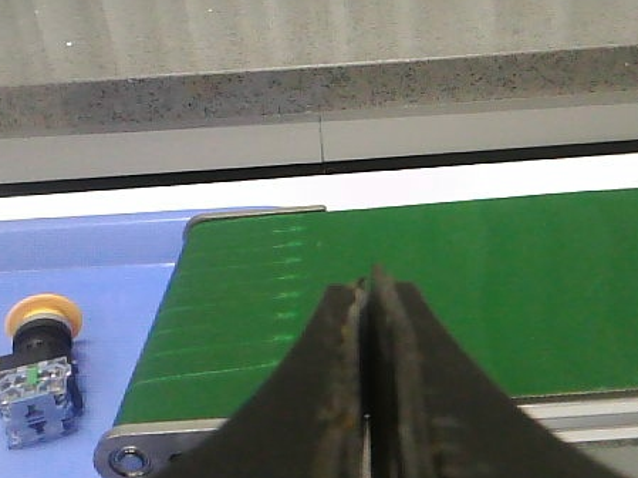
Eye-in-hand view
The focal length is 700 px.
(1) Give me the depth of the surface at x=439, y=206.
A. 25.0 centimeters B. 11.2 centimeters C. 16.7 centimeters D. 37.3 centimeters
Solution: D.
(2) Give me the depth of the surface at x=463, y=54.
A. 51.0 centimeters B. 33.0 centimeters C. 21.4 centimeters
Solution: A.
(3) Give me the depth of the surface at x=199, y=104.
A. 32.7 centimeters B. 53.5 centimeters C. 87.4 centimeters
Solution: B.
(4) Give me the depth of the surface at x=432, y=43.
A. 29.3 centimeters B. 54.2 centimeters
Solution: B.
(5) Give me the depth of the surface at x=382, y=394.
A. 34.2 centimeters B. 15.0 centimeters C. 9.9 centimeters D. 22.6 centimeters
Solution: C.
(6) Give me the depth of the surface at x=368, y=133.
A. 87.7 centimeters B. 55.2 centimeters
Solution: B.
